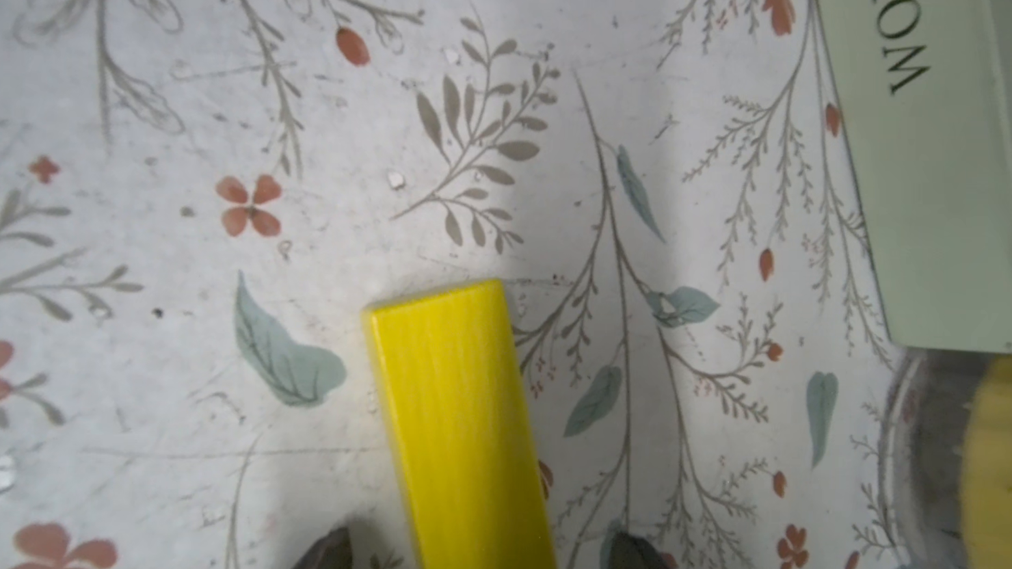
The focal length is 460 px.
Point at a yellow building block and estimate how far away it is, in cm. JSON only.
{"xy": [468, 481], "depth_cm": 9.1}
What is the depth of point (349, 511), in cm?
9.8
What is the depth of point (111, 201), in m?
0.08
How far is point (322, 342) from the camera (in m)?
0.10
